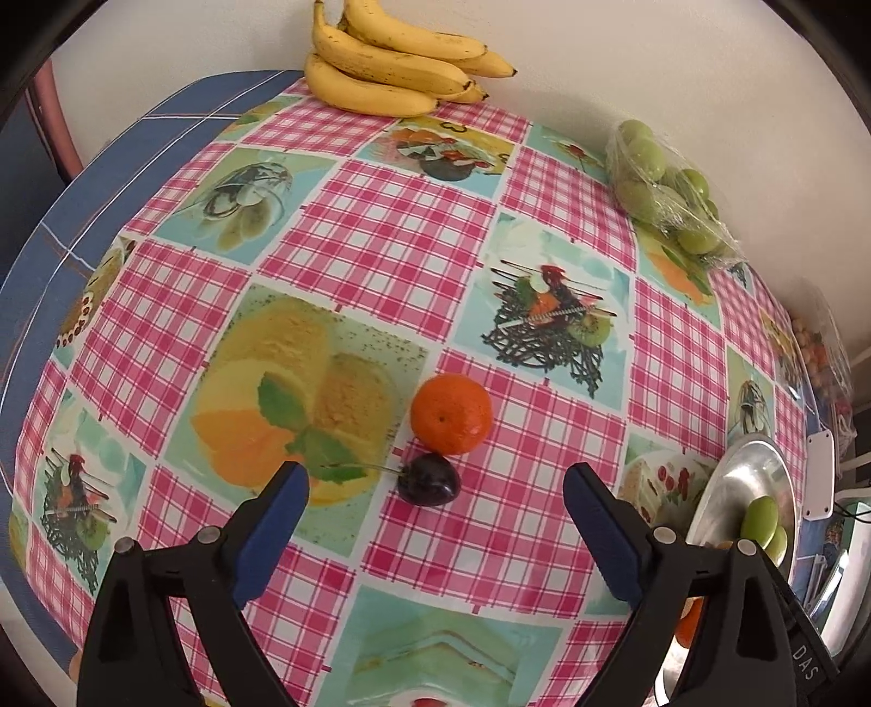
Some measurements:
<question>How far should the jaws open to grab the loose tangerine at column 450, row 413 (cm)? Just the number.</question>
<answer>3.6</answer>
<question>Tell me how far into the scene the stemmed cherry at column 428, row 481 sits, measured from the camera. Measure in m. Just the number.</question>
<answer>0.136</answer>
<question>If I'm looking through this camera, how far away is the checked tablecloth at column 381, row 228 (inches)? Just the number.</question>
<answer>8.0</answer>
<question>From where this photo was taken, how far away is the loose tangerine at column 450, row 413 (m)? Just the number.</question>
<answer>0.139</answer>
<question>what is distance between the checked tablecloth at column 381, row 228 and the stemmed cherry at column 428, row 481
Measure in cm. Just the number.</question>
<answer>15.9</answer>
